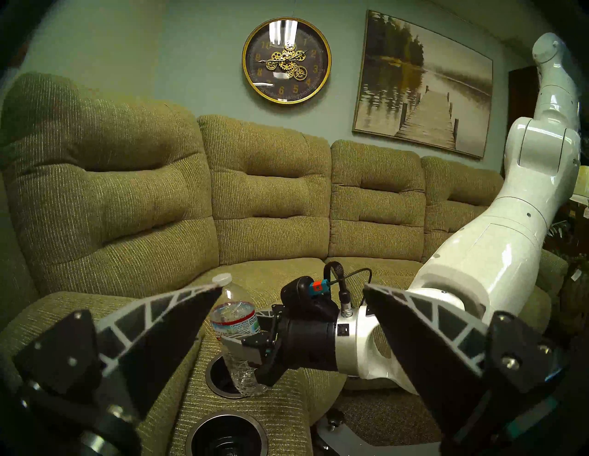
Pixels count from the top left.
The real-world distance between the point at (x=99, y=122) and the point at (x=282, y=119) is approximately 48.2 inches.
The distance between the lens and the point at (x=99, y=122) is 19.0 inches.
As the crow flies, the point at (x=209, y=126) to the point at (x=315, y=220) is 27.1 inches.
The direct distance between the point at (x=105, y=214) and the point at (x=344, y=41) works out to 68.8 inches.
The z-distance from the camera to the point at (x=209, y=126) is 36.9 inches.
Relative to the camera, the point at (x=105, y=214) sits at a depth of 20.2 inches.
